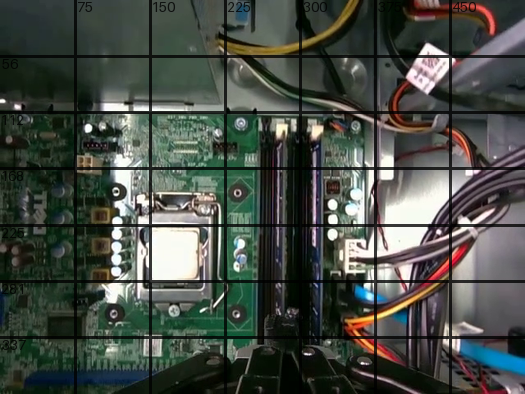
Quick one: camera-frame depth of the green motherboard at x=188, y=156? Approximately 203 millimetres.
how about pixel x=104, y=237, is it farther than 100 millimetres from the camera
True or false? True.
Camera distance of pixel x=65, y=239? Approximately 199 millimetres.
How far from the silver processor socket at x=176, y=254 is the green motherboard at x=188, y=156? Approximately 61 millimetres.
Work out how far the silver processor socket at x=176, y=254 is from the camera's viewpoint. Approximately 196 millimetres.
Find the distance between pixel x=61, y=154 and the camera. Approximately 200 millimetres.
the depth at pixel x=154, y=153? Approximately 202 millimetres.
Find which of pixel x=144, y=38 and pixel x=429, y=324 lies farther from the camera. Pixel x=429, y=324.
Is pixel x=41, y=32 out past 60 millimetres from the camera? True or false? True.
